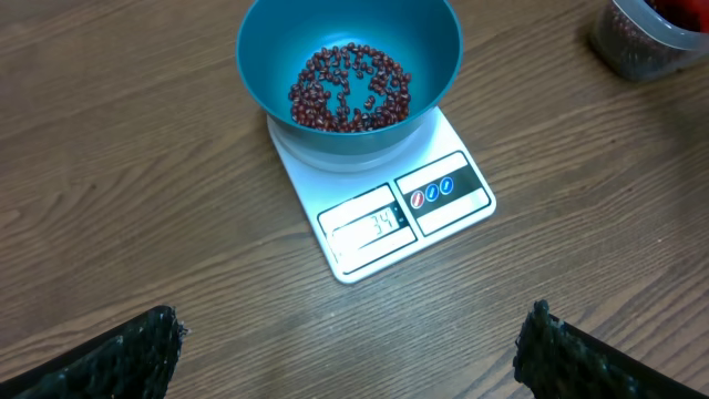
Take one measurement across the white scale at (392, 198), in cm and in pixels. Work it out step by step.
Actual span: about 14.9 cm
Opposite edges: (303, 204), (454, 132)
Span in pixels = sqrt((454 - 303)^2 + (204 - 132)^2) = 167 px
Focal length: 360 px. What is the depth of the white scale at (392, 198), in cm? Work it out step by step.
Depth = focal length * actual span / span in pixels = 360 * 14.9 / 167 = 32.1 cm
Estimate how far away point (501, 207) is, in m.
0.321
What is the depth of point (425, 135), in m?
0.322
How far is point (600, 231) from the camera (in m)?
0.311
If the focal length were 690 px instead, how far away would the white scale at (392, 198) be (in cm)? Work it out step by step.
Depth = focal length * actual span / span in pixels = 690 * 14.9 / 167 = 61.6 cm
